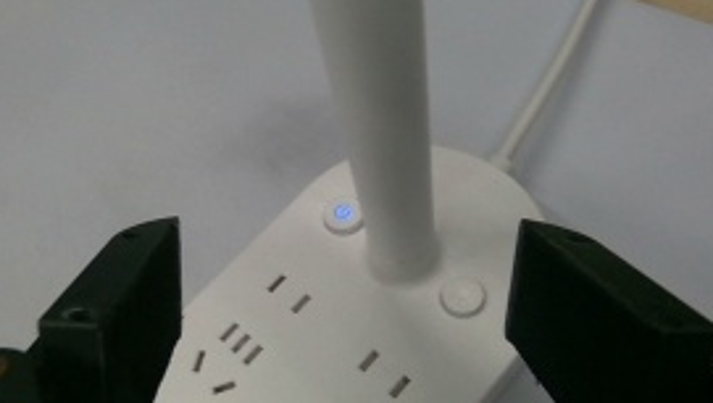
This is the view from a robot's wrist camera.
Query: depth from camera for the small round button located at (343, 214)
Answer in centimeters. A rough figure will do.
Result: 21 centimeters
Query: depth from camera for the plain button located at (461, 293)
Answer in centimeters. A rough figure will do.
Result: 19 centimeters
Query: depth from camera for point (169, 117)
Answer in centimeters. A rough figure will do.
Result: 30 centimeters
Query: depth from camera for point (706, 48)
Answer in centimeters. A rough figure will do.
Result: 27 centimeters
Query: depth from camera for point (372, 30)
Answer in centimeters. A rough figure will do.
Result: 11 centimeters
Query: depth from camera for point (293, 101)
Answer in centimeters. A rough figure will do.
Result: 29 centimeters
